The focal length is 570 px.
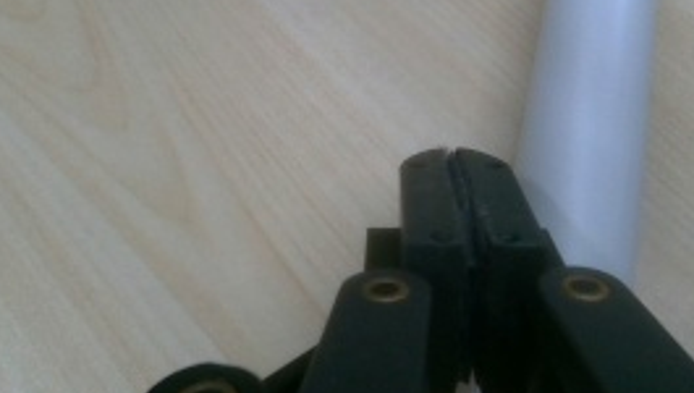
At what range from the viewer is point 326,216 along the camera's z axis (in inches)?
5.14

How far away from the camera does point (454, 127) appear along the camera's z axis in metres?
0.135

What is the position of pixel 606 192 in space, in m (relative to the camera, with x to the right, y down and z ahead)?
(0.055, -0.001, 0.116)

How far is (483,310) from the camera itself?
7.6 centimetres

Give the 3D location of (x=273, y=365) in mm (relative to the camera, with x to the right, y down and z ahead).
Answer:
(-15, 34, 121)

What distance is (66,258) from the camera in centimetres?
13.3

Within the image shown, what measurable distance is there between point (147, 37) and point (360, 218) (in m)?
0.076

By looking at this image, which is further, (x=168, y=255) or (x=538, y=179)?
(x=168, y=255)

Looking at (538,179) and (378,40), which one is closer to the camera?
(538,179)

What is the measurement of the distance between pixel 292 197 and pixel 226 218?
15 mm

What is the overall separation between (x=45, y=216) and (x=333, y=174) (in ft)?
0.219

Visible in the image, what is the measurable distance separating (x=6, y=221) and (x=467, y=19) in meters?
0.121

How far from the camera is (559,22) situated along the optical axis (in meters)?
0.132

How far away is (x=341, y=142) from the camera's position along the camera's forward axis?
136mm

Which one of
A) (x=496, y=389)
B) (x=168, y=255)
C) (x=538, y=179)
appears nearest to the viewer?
(x=496, y=389)

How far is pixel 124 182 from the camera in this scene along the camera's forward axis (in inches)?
5.46

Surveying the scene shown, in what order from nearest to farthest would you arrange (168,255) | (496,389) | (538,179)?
(496,389)
(538,179)
(168,255)

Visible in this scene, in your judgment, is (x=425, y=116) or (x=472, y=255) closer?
(x=472, y=255)

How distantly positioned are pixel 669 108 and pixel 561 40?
0.032 meters

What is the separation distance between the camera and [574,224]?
0.098 metres

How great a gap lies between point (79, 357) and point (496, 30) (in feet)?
0.402

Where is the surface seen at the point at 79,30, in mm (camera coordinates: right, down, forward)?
(-71, -45, 156)

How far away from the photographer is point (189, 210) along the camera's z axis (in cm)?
13.4
